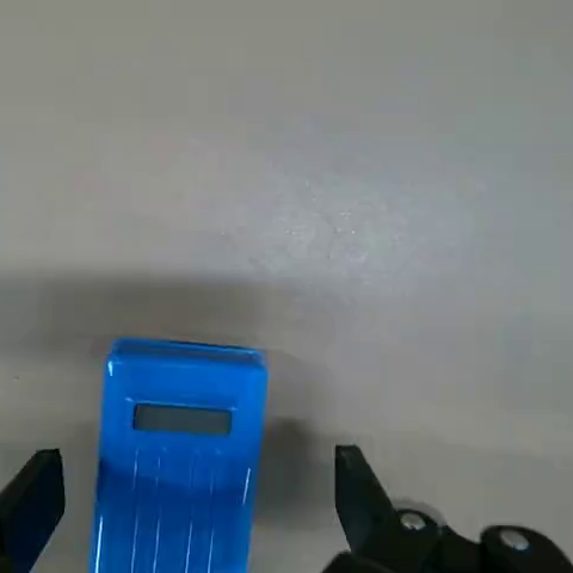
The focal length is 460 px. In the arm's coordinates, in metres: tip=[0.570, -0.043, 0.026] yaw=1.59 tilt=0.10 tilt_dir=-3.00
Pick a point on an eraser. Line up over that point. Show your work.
Eraser: pixel (184, 448)
Going straight down, the gripper lands at: (203, 450)
Gap right in the picture ≈ -0.005 m
Gap up in the picture ≈ 0.005 m
Picture right, in the arm's axes = (cos(yaw), sin(yaw)) = (cos(1.59), sin(1.59)) = (-0.019, 1.000)
Picture up, in the arm's axes = (-sin(yaw), cos(yaw)) = (-1.000, -0.019)
Move = gap right × picture right + gap up × picture up = -0.005 × (-0.019, 1.000) + 0.005 × (-1.000, -0.019) = (-0.005, -0.005) m
New position = tip + move = (0.570, -0.043) + (-0.005, -0.005) = (0.565, -0.048) m
Distance to move = √((-0.005)² + (-0.005)²) = 0.007 m
Lined up before moving (within 0.02 m)? 0.007 < 0.02, so yes
